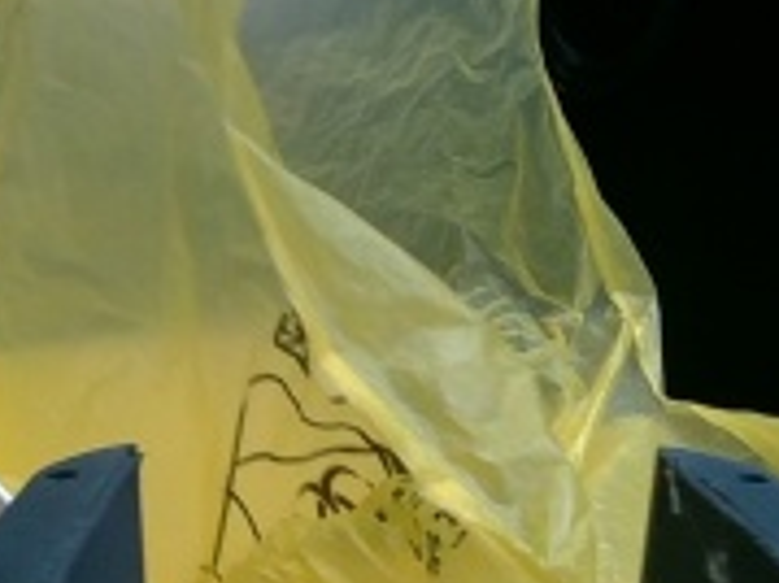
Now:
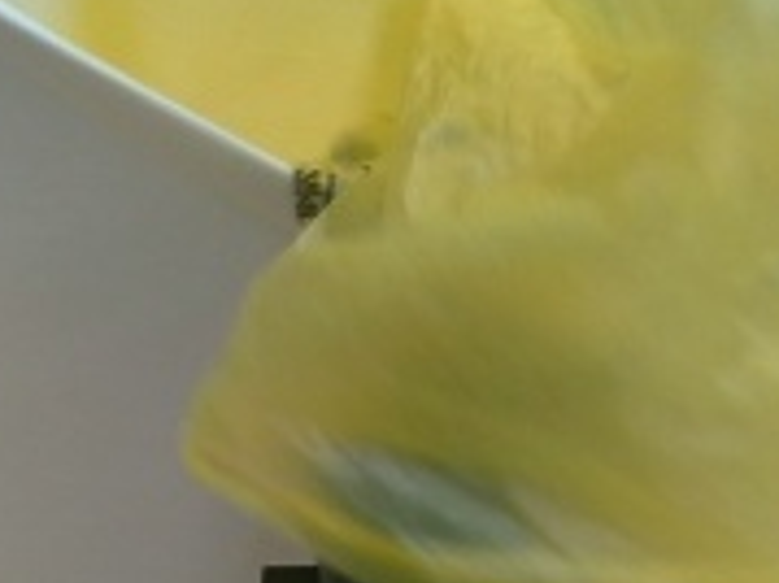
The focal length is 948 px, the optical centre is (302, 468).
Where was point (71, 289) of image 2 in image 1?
out of view
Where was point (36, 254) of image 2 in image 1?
out of view
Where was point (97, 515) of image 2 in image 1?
out of view
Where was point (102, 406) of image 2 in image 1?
out of view
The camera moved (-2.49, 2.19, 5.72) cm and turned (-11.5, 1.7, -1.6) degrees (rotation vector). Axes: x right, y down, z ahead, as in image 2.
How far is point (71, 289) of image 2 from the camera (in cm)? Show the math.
Same point in image 1: out of view, so can't triangulate
Depth ≈ 13.5 cm
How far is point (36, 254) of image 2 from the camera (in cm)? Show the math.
Same point in image 1: out of view, so can't triangulate
Depth ≈ 14.1 cm
